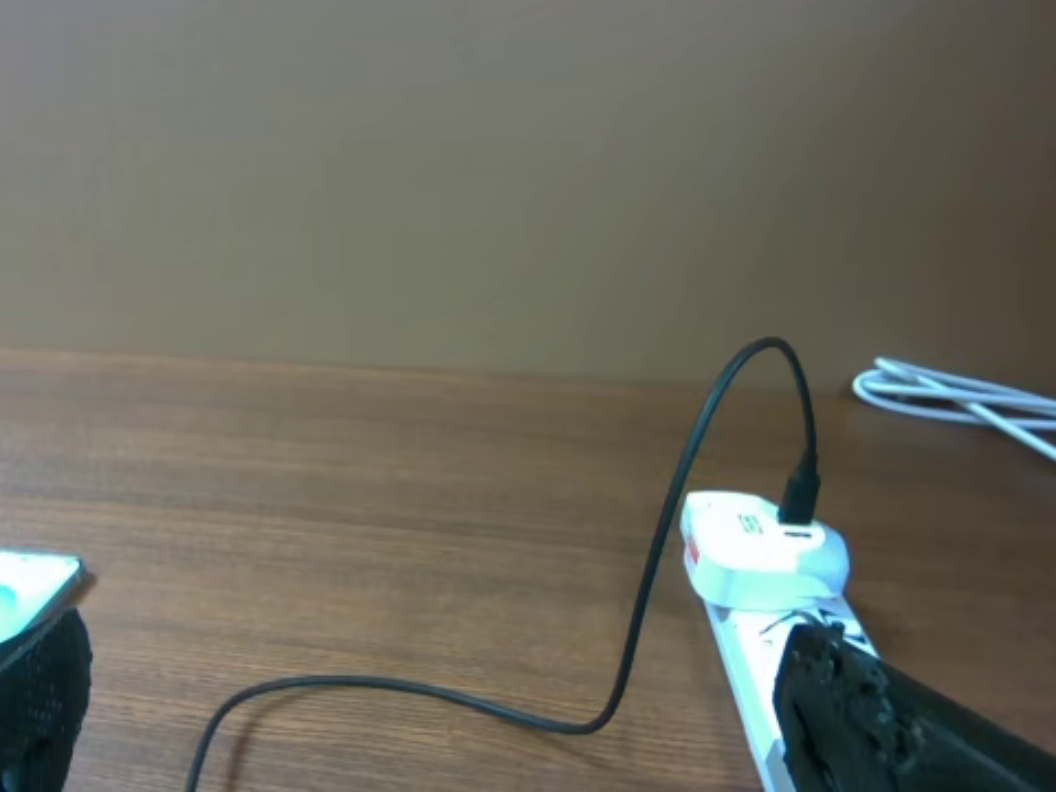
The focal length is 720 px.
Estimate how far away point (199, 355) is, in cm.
66.2
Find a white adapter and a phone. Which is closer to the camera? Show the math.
White adapter: pixel (766, 564), depth ≈ 32.6 cm
Phone: pixel (5, 586), depth ≈ 36.4 cm
Compare the depths: 32.6 < 36.4
Closer to the camera: white adapter
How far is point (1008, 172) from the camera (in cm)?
53.9
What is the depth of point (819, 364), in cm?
61.7
